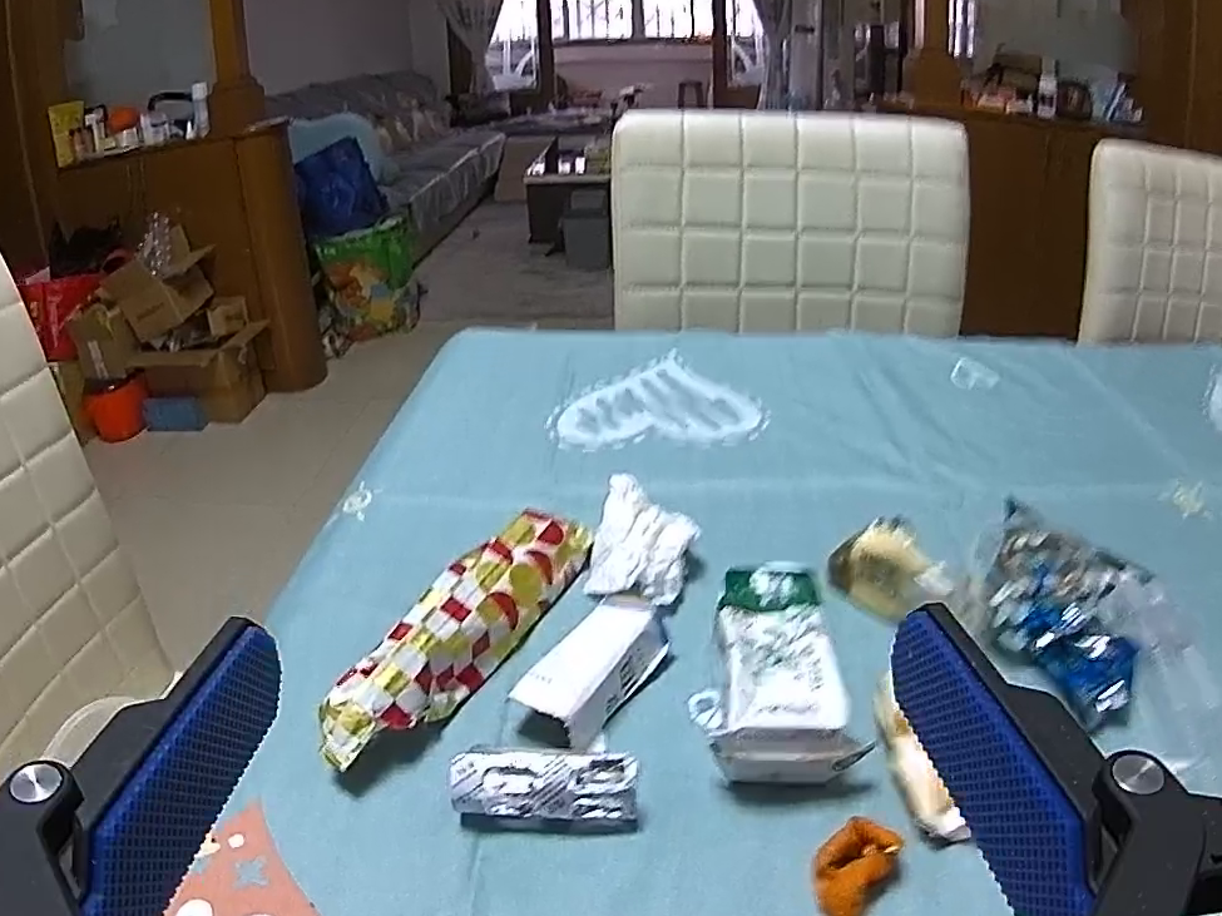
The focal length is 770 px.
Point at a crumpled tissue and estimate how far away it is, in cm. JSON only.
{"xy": [643, 539], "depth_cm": 41.4}
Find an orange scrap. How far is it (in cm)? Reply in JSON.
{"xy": [856, 858], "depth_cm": 25.0}
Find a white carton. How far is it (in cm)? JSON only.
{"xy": [593, 671], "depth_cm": 32.8}
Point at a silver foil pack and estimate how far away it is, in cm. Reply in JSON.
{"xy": [545, 790], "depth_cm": 27.4}
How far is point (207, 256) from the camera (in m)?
2.198
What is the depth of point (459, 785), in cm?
27.5
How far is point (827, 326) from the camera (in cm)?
82.3
